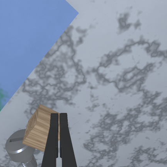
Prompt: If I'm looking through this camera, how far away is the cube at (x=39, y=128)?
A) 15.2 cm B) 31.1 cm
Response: A)

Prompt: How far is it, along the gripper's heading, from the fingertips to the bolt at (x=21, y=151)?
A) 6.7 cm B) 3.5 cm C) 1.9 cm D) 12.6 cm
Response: B)

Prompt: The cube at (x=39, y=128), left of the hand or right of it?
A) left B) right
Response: A)

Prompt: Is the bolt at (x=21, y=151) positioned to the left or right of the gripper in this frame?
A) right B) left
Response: B)

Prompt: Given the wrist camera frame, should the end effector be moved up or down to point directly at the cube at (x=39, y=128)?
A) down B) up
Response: A)

